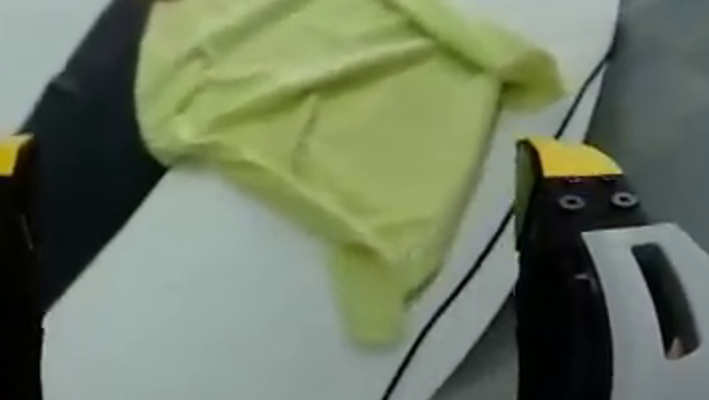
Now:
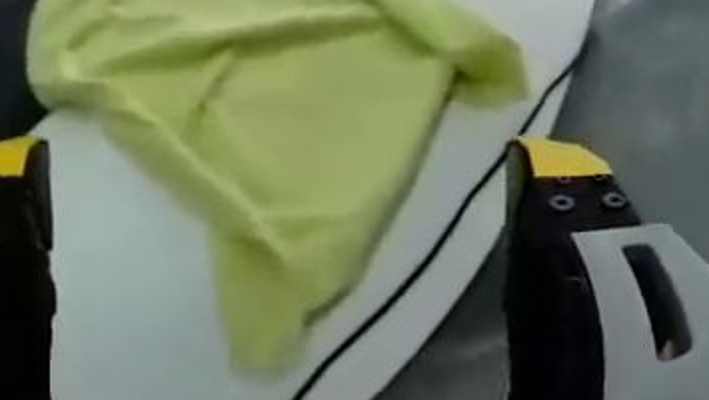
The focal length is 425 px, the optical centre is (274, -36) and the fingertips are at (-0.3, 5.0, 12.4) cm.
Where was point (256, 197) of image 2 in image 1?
[357, 212]
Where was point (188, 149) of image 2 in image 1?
[297, 183]
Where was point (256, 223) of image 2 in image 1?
[360, 232]
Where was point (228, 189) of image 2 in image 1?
[334, 209]
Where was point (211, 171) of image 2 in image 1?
[318, 197]
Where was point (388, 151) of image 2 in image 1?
[456, 157]
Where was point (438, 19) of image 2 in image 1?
[483, 40]
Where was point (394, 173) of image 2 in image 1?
[464, 173]
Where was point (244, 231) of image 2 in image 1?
[352, 240]
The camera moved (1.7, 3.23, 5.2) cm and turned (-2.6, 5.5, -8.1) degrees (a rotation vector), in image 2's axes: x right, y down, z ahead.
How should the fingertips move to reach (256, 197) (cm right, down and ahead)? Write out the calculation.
Match in image 1: (357, 212)
Lens distortion: too large to triangulate
Estimated depth ~ 20.2 cm
Right of the camera ~ -0.9 cm
Down from the camera ~ 12.4 cm
Offset = (right, down, depth) - fingertips = (-0.9, 12.4, 20.2) - (-0.3, 5.0, 12.4) = (-0.6, 7.4, 7.8) cm
Between the fingers? no
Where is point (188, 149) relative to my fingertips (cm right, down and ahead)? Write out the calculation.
Match in image 1: (297, 183)
Lens distortion: too large to triangulate
Estimated depth ~ 19.7 cm
Right of the camera ~ -4.3 cm
Down from the camera ~ 9.3 cm
Offset = (right, down, depth) - fingertips = (-4.3, 9.3, 19.7) - (-0.3, 5.0, 12.4) = (-4.0, 4.3, 7.3) cm
Between the fingers? no
